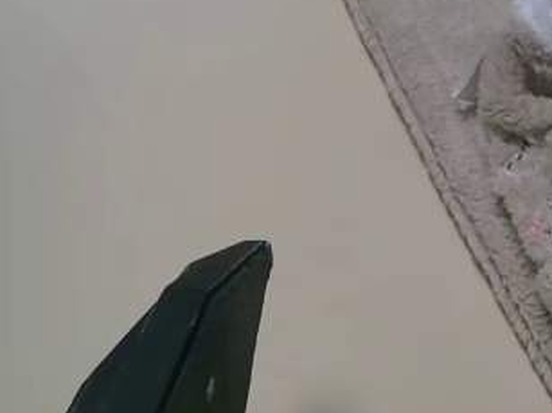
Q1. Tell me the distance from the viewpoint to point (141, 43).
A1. 9.6 inches

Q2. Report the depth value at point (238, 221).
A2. 7.2 inches

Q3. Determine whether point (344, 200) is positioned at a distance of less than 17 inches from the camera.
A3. yes

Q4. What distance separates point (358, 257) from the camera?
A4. 6.9 inches

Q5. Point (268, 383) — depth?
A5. 5.9 inches

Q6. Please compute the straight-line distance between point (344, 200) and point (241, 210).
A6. 1.1 inches

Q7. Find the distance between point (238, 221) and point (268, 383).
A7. 1.9 inches

